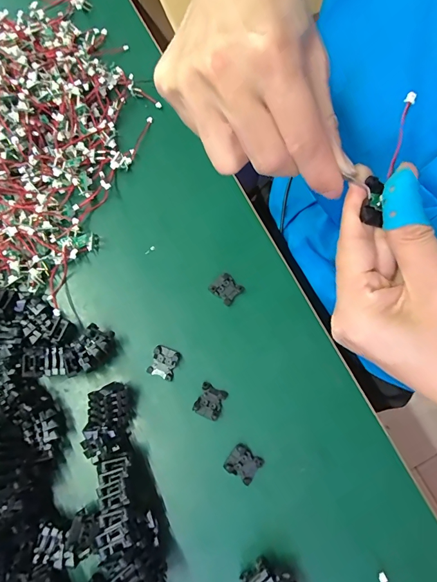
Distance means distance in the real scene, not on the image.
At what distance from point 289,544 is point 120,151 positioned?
35.5cm

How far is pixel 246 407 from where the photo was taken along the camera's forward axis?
0.29 meters

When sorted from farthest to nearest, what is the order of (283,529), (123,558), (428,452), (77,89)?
(428,452) > (77,89) > (283,529) > (123,558)

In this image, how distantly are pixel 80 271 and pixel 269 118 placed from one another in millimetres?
223

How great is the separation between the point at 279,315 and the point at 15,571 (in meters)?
0.25

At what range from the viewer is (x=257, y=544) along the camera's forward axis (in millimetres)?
262

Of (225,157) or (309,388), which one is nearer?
(225,157)

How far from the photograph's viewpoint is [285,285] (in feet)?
1.04

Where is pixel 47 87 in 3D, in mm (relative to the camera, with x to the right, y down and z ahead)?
(-155, -185, 333)

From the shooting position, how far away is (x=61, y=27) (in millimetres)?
376

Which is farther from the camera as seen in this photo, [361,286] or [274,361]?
[274,361]

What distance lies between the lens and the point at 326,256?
0.37 metres

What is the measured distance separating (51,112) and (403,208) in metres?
0.32

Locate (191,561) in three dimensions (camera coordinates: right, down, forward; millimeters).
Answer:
(-19, 192, 261)

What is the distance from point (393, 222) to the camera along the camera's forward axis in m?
0.17

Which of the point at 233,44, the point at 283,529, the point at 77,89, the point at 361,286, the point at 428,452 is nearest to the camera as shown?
the point at 233,44

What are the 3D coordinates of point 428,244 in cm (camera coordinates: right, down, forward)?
(9.6, -2.2, 16.5)

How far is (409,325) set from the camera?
16.5cm

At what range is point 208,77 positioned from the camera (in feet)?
0.51

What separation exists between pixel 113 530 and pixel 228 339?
15.2cm

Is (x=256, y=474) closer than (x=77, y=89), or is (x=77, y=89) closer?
(x=256, y=474)

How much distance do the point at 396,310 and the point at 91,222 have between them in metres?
0.26

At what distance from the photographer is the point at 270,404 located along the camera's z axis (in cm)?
29.0
